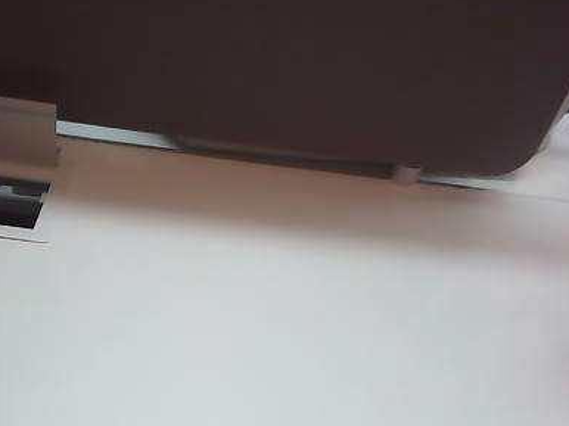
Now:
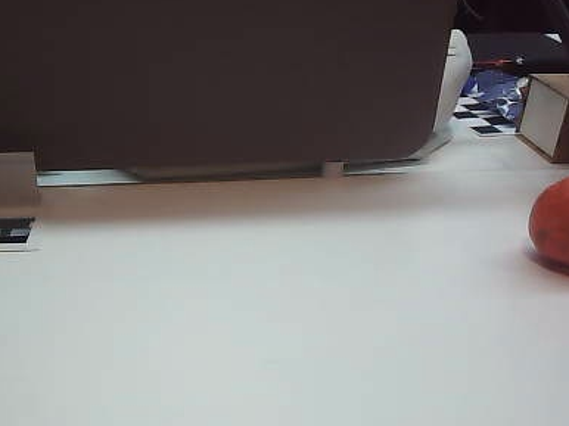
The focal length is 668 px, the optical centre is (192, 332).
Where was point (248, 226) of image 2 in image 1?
[296, 246]
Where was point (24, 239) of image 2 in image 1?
[31, 220]
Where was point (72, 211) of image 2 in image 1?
[93, 184]
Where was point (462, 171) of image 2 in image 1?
[555, 201]
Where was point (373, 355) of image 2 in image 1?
out of view
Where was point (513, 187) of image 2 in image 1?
out of view
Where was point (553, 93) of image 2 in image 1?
out of view
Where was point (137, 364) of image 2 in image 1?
out of view
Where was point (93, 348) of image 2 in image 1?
[94, 420]
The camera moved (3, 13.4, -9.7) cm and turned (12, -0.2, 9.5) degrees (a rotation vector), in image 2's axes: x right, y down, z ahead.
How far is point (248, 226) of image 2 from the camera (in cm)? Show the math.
Match in image 1: (296, 246)
Lens distortion: small
Corrected for the turn = (296, 246) rotated by (-12, 0.2, -9.5) degrees = (294, 370)
Shift in y = 370 − 226 = 144 px
Pixels from centre = 370 − 332 = 38 px
Depth = (focal length × move down − pixels from centre × move ahead) / shift = (668 × 13.4 − 38 × (-9.7)) / 144 = (8951.2 − (-368.6)) / 144 = 9319.8 / 144 = 64.7 cm
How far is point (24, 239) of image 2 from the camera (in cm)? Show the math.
Match in image 1: (31, 220)
Lens distortion: small
Corrected for the turn = (31, 220) rotated by (-12, 0.2, -9.5) degrees = (30, 388)
Shift in y = 388 − 239 = 149 px
Pixels from centre = 388 − 332 = 56 px
Depth = (focal length × move down − pixels from centre × move ahead) / shift = (668 × 13.4 − 56 × (-9.7)) / 149 = (8951.2 − (-543.2)) / 149 = 9494.4 / 149 = 63.7 cm
